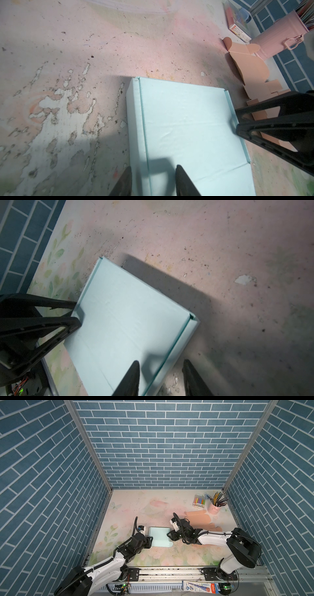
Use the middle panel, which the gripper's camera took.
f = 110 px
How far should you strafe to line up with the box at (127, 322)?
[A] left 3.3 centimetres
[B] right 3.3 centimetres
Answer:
[A] left 3.3 centimetres
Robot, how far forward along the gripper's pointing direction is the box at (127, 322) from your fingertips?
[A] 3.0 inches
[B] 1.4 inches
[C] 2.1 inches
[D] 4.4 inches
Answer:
[B] 1.4 inches
